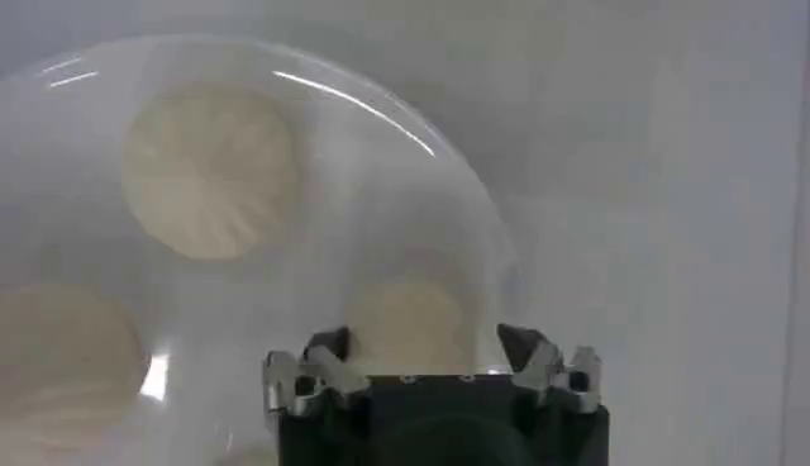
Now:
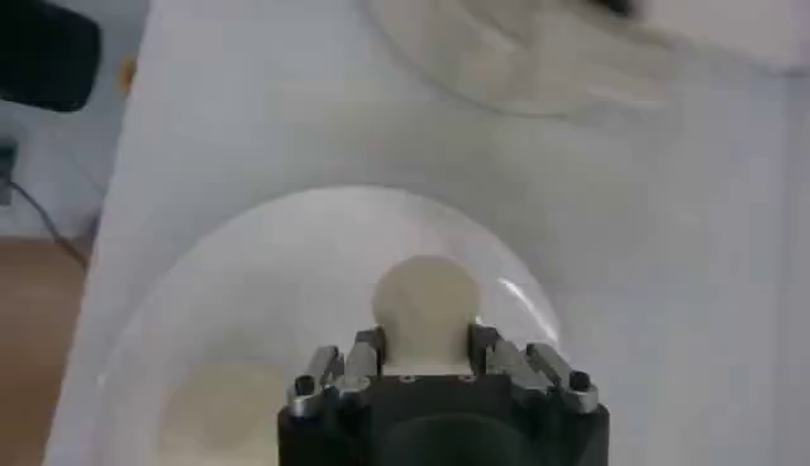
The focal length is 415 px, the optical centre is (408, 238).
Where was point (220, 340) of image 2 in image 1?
[16, 255]
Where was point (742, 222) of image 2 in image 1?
[752, 105]
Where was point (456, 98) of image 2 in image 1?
out of view
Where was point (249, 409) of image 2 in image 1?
[74, 351]
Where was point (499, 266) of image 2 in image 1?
[421, 149]
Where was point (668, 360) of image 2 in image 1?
[658, 278]
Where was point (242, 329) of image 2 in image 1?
[50, 241]
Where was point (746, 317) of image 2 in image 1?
[755, 224]
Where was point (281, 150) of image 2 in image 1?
out of view
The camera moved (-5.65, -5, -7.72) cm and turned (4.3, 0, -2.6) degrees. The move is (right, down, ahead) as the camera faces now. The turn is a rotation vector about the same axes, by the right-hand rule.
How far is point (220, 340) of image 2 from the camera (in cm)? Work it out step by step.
Same point in image 1: (16, 255)
Lens distortion: small
With the camera's turn undone = (16, 255) rotated by (-4.3, 0, 2.6) degrees = (13, 268)
Shift in x = 13 - 220 = -207 px
Pixels from centre = 13 - 408 = -395 px
Depth = (focal length * move right - pixels from centre * move ahead) / shift = (415 * (-5.65) - (-395) * (-7.72)) / (-207) = (-2344.75 - 3049.4) / (-207) = -5394.15 / (-207) = 26.1 cm
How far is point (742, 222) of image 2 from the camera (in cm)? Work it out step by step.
Same point in image 1: (752, 105)
Lens distortion: small
With the camera's turn undone = (752, 105) rotated by (-4.3, 0, 2.6) degrees = (750, 154)
Shift in y = 154 - 222 = -68 px
Pixels from centre = 154 - 238 = -84 px
Depth = (focal length * move down - pixels from centre * move ahead) / shift = (415 * (-5) - (-84) * (-7.72)) / (-68) = (-2075 - 648.48) / (-68) = -2723.48 / (-68) = 40.1 cm
